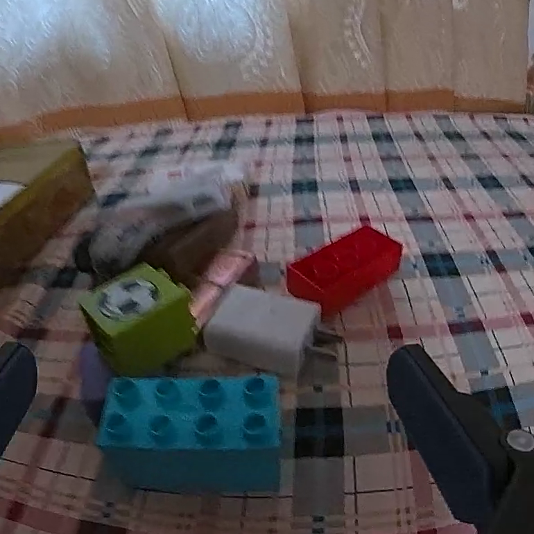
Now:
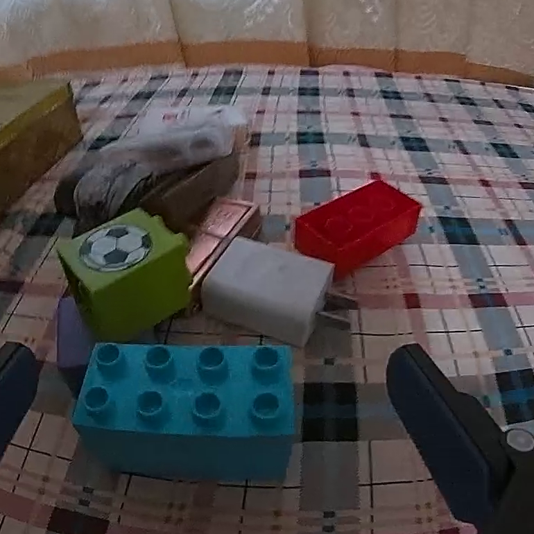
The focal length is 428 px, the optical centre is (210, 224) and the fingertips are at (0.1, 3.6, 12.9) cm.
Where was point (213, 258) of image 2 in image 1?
[215, 304]
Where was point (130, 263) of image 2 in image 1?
[141, 312]
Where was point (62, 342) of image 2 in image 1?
[84, 380]
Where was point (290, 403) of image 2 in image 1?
[277, 422]
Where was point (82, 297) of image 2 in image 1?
[101, 341]
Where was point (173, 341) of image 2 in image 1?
[181, 376]
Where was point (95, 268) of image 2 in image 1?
[112, 316]
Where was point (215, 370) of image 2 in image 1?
[213, 396]
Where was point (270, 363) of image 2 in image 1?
[259, 389]
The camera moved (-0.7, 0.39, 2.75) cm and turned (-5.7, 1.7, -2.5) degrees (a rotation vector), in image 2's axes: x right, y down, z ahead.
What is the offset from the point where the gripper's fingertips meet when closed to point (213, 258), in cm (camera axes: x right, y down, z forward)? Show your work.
Match in image 1: (215, 304)
Lens distortion: too large to triangulate
Depth ≈ 19.2 cm
Right of the camera = (x − centre x) × depth ÷ focal length = (213 − 210) × 19.2 ÷ 428 = 0.1 cm
Down from the camera = (y − centre y) × depth ÷ focal length = (258 − 224) × 19.2 ÷ 428 = 1.5 cm
Offset = (right, down, depth) − fingertips = (0.1, 1.5, 19.2) − (0.1, 3.6, 12.9) = (0.0, -2.1, 6.3) cm
If I closed now, would that point be between the fingertips? no
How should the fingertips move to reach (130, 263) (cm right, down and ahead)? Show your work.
Match in image 1: (141, 312)
Lens distortion: small
With the camera's turn undone = (141, 312) rotated by (5.7, -1.7, 2.5) degrees = (126, 265)
Disparity in x = 126 − 130 = -4 px, too small to triangulate
Depth ≈ 14.4 cm
Right of the camera = (x − centre x) × depth ÷ focal length = (130 − 210) × 14.4 ÷ 428 = -2.7 cm
Down from the camera = (y − centre y) × depth ÷ focal length = (263 − 224) × 14.4 ÷ 428 = 1.3 cm
Offset = (right, down, depth) − fingertips = (-2.7, 1.3, 14.4) − (0.1, 3.6, 12.9) = (-2.8, -2.3, 1.5) cm
If I closed now, would that point be between the fingertips? no
